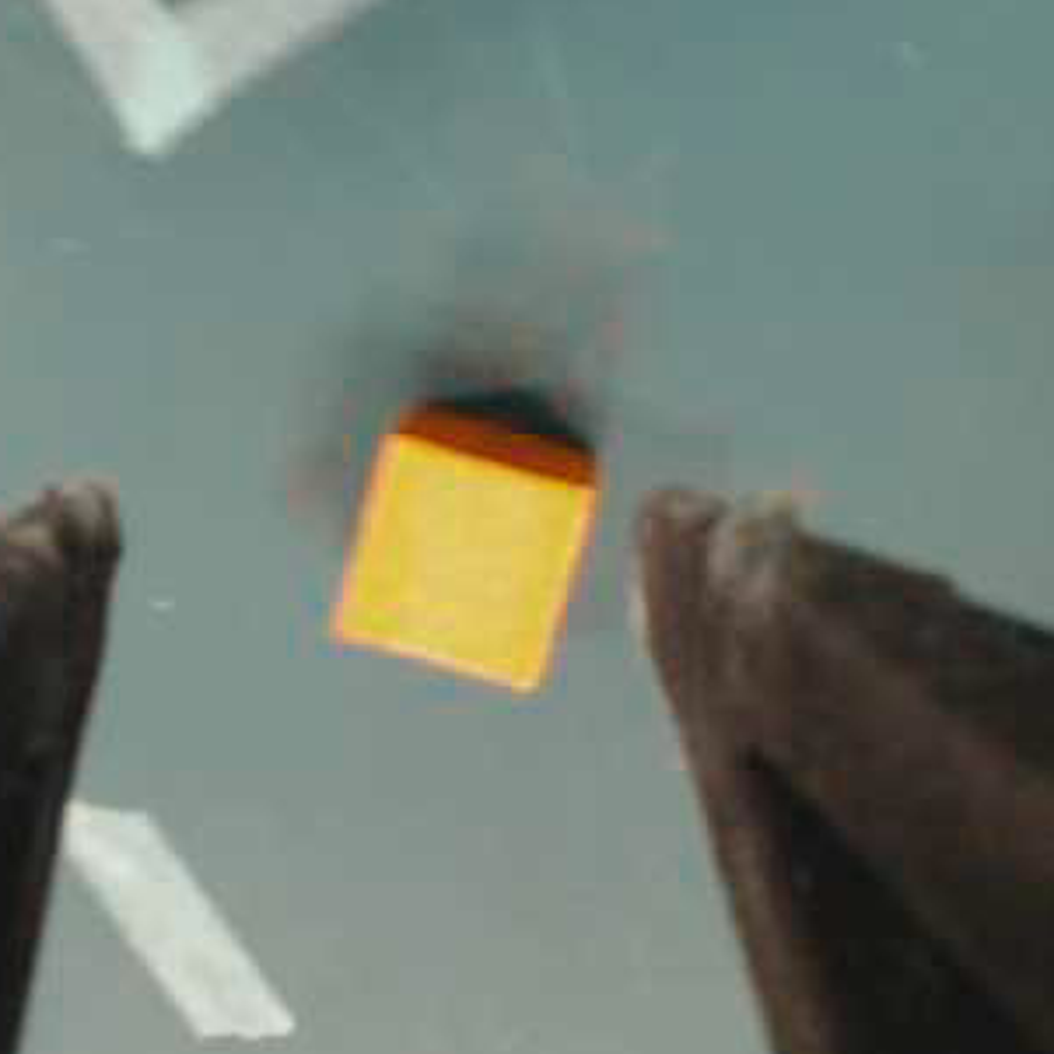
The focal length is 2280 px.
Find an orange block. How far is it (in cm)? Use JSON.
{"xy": [470, 548], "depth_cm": 27.9}
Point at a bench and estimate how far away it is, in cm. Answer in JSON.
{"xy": [992, 64], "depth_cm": 28.0}
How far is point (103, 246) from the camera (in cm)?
30.4
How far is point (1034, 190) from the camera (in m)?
0.283
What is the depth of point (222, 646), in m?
0.312
